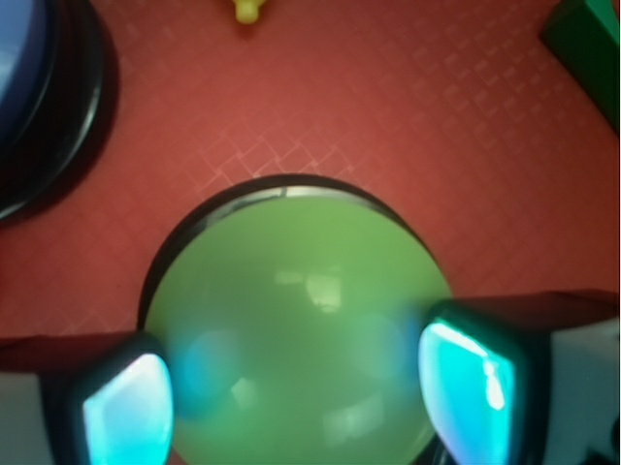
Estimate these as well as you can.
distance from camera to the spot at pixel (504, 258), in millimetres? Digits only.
108
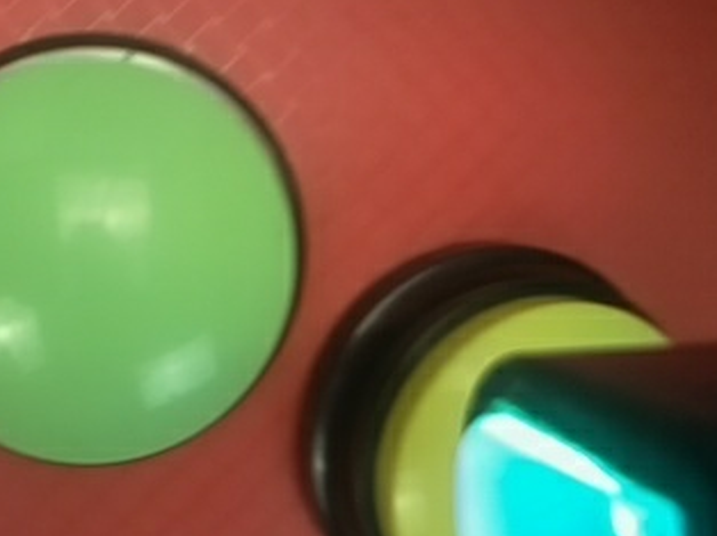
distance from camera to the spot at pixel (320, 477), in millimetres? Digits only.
167
